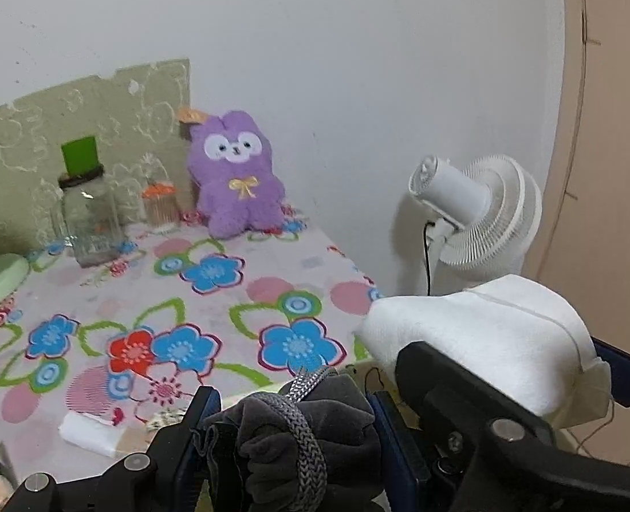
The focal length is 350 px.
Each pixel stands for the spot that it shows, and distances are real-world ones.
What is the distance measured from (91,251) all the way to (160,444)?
47.6 centimetres

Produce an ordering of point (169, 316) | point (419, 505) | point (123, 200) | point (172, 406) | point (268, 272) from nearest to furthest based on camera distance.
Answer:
point (419, 505) → point (172, 406) → point (169, 316) → point (268, 272) → point (123, 200)

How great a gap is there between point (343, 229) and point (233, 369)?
54.9 centimetres

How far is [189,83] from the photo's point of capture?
53.4 centimetres

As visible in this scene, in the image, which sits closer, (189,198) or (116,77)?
(116,77)

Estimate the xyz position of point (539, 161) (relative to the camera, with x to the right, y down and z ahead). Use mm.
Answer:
(727, -329, 950)

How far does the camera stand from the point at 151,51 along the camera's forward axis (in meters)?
0.477

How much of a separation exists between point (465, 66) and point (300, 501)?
36.44 inches

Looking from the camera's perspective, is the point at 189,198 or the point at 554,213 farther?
the point at 554,213

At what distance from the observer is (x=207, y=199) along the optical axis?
1.710ft

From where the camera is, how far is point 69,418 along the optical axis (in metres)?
0.214

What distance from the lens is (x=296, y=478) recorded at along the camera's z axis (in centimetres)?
7.1

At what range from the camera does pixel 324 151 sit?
700 mm

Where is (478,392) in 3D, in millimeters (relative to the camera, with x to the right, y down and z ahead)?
(36, 28, 67)

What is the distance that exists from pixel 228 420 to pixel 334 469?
3.1 centimetres

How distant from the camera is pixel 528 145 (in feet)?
2.961

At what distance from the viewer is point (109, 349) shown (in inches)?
12.34
